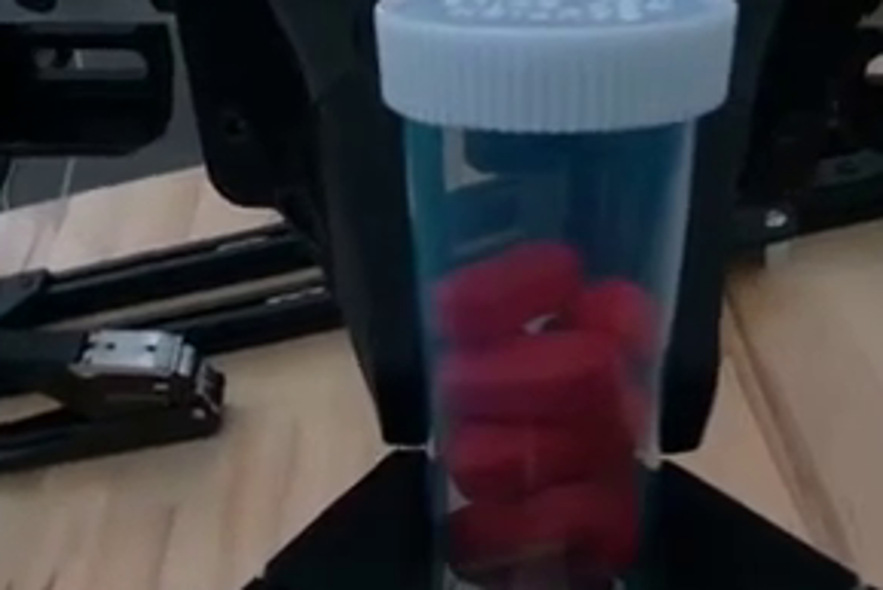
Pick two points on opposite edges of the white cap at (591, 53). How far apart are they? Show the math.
True span ≈ 2.7 cm
Opposite edges: (380, 53), (731, 53)
Span in pixels = 731 - 380 = 351 px
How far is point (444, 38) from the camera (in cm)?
7.0
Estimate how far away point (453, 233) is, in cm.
7.9
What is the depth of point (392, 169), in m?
0.101
